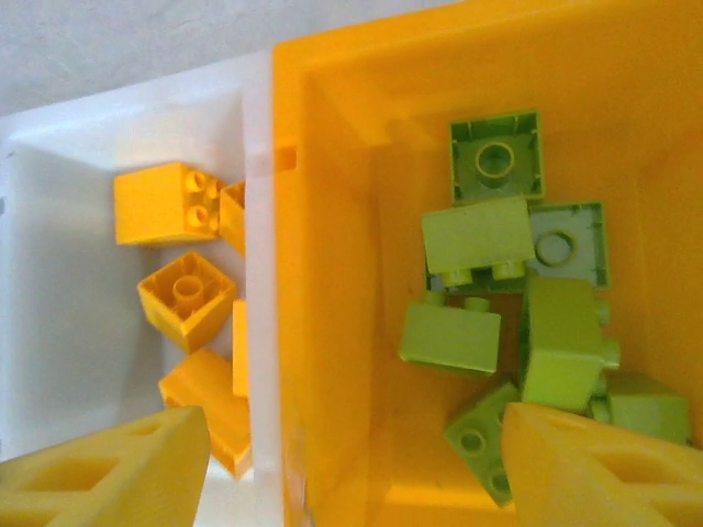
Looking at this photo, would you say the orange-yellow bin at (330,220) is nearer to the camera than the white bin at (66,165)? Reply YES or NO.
YES.
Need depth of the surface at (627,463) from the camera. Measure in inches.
2.8in.
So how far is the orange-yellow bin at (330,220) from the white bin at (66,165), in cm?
12.5cm.
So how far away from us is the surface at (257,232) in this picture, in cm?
12.3cm.
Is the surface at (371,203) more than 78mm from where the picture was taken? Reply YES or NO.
YES.
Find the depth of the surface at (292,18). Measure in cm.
21.2cm.
